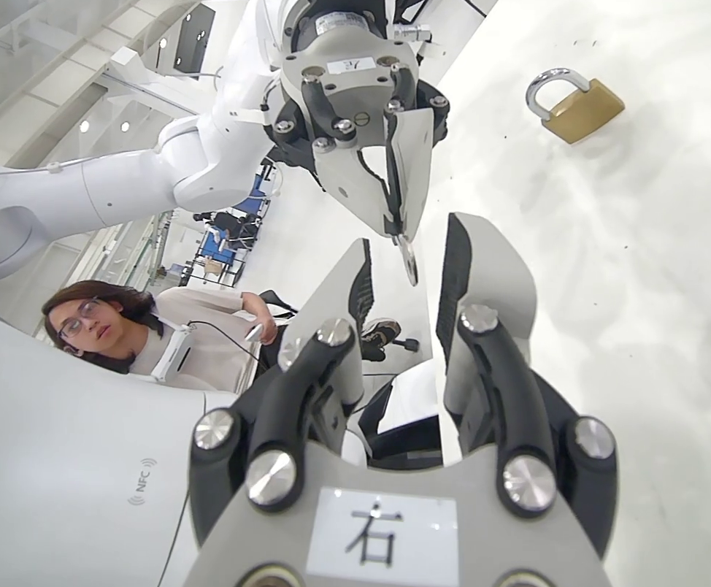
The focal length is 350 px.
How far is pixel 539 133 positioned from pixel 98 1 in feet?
19.722

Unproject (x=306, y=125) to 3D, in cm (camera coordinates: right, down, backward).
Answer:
(-2.4, -8.3, -16.2)

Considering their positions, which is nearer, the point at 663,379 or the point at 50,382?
the point at 663,379

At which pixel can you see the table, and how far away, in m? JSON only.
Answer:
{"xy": [681, 238], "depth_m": 0.160}

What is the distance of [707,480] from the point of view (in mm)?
136

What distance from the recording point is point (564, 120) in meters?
0.218

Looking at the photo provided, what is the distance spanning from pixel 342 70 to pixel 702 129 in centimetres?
19.9

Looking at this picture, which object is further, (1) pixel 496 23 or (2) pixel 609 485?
(1) pixel 496 23

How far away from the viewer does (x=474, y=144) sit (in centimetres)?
36.0

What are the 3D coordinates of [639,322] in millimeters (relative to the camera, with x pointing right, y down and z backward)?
(154, 17, -175)

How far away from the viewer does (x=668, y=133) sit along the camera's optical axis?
0.172 metres

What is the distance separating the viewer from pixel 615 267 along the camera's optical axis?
0.631 feet

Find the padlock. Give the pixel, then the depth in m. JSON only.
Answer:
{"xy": [578, 109], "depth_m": 0.207}

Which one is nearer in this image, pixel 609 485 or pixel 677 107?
pixel 609 485

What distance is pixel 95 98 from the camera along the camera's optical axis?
13.568 feet

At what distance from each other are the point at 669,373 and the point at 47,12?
5642 millimetres

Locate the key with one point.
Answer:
(411,263)

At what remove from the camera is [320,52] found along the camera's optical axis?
166 millimetres

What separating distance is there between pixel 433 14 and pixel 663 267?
3.321m

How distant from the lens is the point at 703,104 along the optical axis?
6.09 inches
